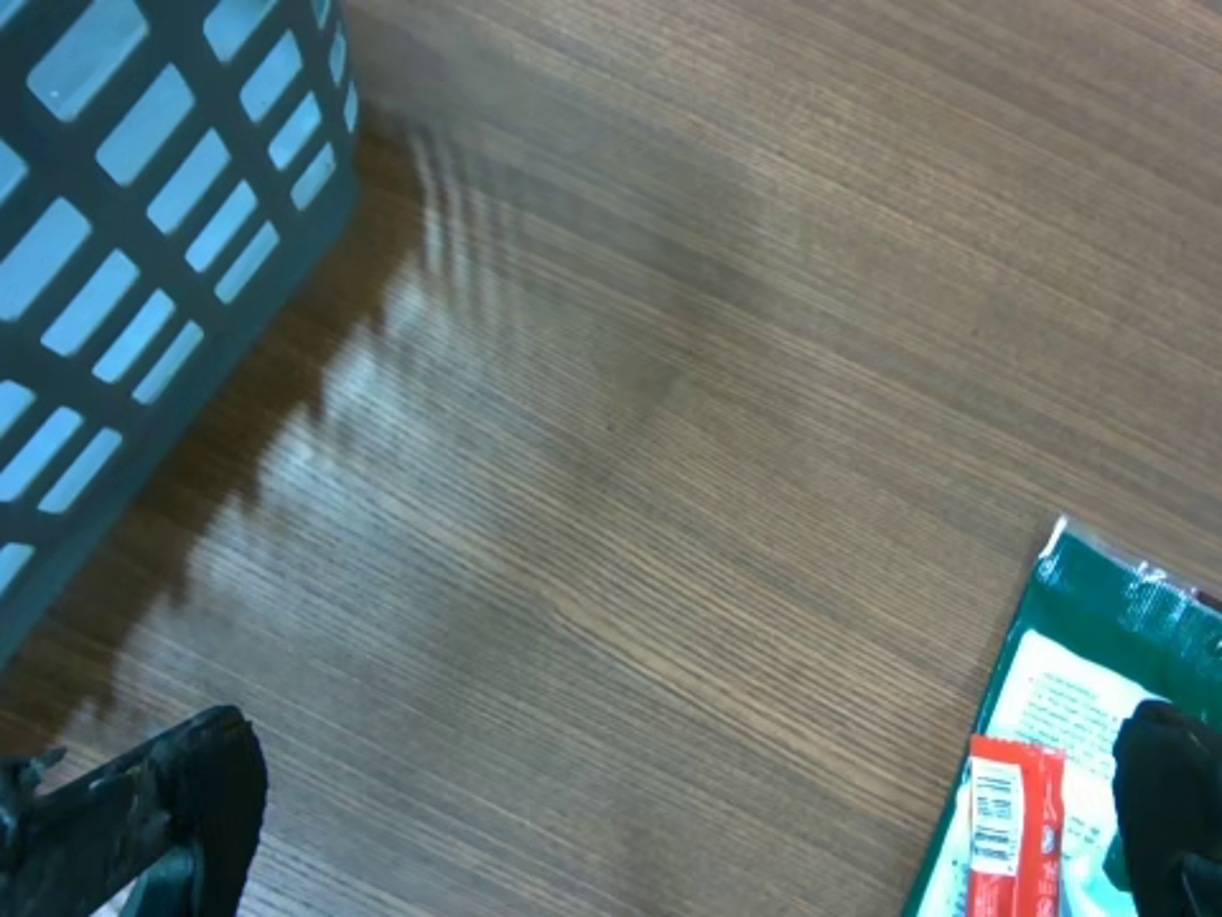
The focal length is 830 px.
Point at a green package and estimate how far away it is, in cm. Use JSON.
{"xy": [1126, 638], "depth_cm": 29.3}
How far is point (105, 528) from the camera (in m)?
0.26
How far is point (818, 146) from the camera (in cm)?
33.9
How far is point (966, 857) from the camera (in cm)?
26.8
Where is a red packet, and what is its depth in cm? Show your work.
Pixel: (1017, 813)
Endpoints: (970, 826), (1062, 828)
Apparent size = √((1062 − 970)² + (828 − 826)²) = 92 px
Physical size ≈ 3.1 cm
Distance = focal length × physical size / apparent size = 830 × 3.1 / 92 = 28.0 cm
